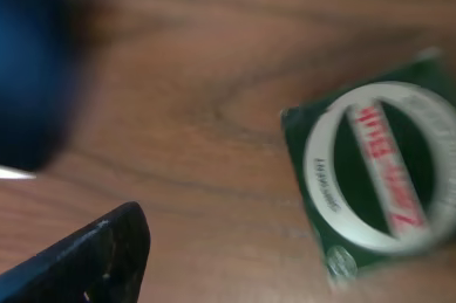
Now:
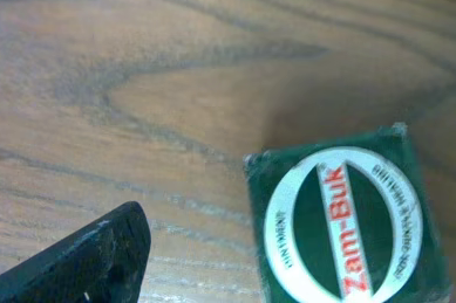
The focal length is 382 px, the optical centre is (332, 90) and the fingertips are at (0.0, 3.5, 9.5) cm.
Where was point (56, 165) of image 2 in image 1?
[186, 181]
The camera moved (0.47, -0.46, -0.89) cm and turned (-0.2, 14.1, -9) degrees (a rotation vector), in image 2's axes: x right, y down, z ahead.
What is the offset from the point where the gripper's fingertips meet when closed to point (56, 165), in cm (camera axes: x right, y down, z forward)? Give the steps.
In image 1: (186, 181)
Lens distortion: small
Without the rotation = (186, 181) rotated by (0.2, -14.1, 9) degrees = (50, 157)
Parallax in y = 157 - 165 = -8 px, too small to triangulate
Estimated depth ≈ 15.9 cm
Right of the camera ≈ -11.7 cm
Down from the camera ≈ 3.2 cm
From the fingertips = (right, down, depth) - fingertips = (-11.7, 3.2, 15.9) - (0.0, 3.5, 9.5) = (-11.7, -0.3, 6.4) cm
Between the fingers? no
